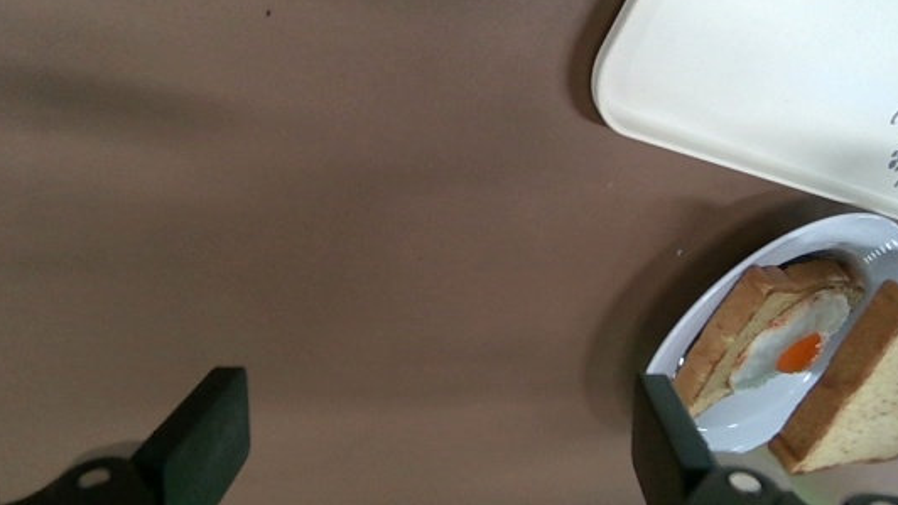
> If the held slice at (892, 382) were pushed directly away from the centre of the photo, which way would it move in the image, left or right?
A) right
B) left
A
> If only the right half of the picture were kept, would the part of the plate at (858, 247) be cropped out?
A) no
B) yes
A
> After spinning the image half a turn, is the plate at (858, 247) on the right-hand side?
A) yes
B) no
B
